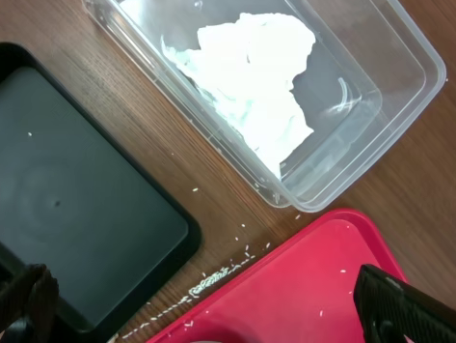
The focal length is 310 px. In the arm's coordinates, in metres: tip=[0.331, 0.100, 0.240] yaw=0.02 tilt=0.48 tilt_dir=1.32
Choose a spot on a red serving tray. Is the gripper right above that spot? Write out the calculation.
Red serving tray: pixel (285, 302)
Spot straight below the gripper: (173, 201)
Gap right in the picture ≈ 0.132 m
Gap up in the picture ≈ -0.119 m
Picture right, in the arm's axes = (cos(yaw), sin(yaw)) = (cos(0.02), sin(0.02)) = (1.000, 0.020)
Picture up, in the arm's axes = (-sin(yaw), cos(yaw)) = (-0.020, 1.000)
Move = gap right * picture right + gap up * picture up = 0.132 * (1.000, 0.020) + (-0.119) * (-0.020, 1.000) = (0.134, -0.116) m
New position = tip + move = (0.331, 0.100) + (0.134, -0.116) = (0.465, -0.016) m
Distance to move = sqrt(0.134^2 + (-0.116)^2) = 0.177 m
Lined up (within 0.02 m)? 0.177 >= 0.02, so no
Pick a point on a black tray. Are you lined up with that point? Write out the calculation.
Black tray: pixel (26, 191)
Spot straight below the gripper: (173, 201)
Gap right in the picture ≈ -0.151 m
Gap up in the picture ≈ 0.010 m
Picture right, in the arm's axes = (cos(yaw), sin(yaw)) = (cos(0.02), sin(0.02)) = (1.000, 0.020)
Picture up, in the arm's axes = (-sin(yaw), cos(yaw)) = (-0.020, 1.000)
Move = gap right * picture right + gap up * picture up = -0.151 * (1.000, 0.020) + 0.010 * (-0.020, 1.000) = (-0.151, 0.007) m
New position = tip + move = (0.331, 0.100) + (-0.151, 0.007) = (0.180, 0.107) m
Distance to move = sqrt((-0.151)^2 + 0.007^2) = 0.151 m
Lined up (within 0.02 m)? 0.151 >= 0.02, so no
